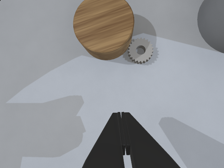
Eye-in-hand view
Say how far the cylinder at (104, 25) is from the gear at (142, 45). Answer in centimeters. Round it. 5 centimeters
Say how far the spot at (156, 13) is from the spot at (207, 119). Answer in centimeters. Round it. 12 centimeters
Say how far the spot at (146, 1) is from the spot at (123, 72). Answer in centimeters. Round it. 8 centimeters
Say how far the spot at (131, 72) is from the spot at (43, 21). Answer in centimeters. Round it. 12 centimeters
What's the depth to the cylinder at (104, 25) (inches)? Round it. 5 inches
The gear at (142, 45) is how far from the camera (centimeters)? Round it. 16 centimeters
